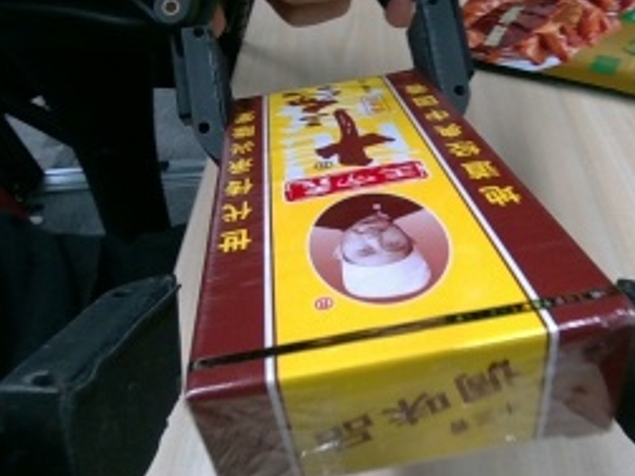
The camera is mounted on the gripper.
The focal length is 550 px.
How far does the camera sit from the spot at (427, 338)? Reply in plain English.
The spot at (427, 338) has a depth from the camera of 78 mm.
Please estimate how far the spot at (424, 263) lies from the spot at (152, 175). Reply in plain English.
The spot at (424, 263) and the spot at (152, 175) sit about 444 mm from each other.
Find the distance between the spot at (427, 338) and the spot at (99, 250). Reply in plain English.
The real-world distance between the spot at (427, 338) and the spot at (99, 250) is approximately 315 mm.
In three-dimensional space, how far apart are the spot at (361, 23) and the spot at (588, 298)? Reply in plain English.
The distance of the spot at (361, 23) from the spot at (588, 298) is about 343 mm.
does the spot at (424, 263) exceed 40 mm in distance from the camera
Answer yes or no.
yes
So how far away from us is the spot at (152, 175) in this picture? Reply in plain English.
The camera is separated from the spot at (152, 175) by 499 mm.
